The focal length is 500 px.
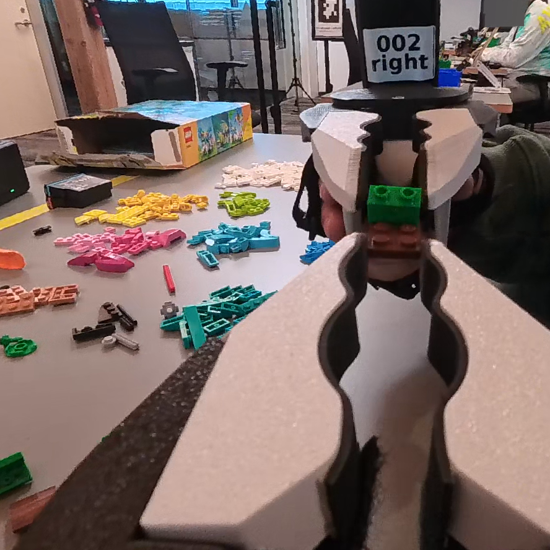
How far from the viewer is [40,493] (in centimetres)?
22.9

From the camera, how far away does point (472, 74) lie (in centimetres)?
240.7

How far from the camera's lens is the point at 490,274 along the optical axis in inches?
11.73

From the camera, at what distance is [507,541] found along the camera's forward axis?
0.196 feet

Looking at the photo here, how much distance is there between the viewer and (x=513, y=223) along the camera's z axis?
267 millimetres

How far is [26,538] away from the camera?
0.229ft

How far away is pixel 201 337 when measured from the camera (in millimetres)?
326

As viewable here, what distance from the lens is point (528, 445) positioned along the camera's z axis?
0.07 metres
